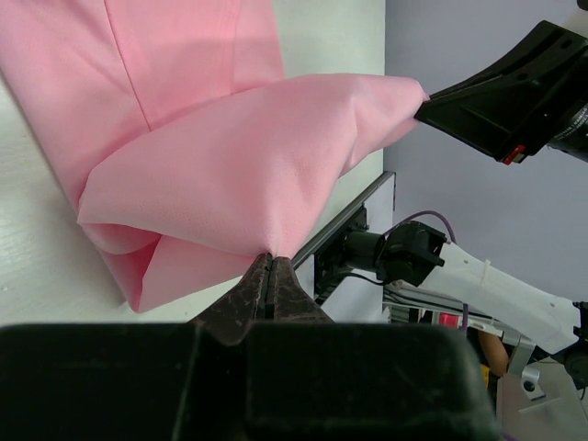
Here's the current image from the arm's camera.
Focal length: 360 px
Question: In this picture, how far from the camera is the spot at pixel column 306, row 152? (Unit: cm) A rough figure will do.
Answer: roughly 18 centimeters

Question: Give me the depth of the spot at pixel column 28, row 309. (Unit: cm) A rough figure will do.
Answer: roughly 20 centimeters

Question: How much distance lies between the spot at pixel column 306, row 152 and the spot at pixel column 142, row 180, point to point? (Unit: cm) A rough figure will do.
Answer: roughly 8 centimeters

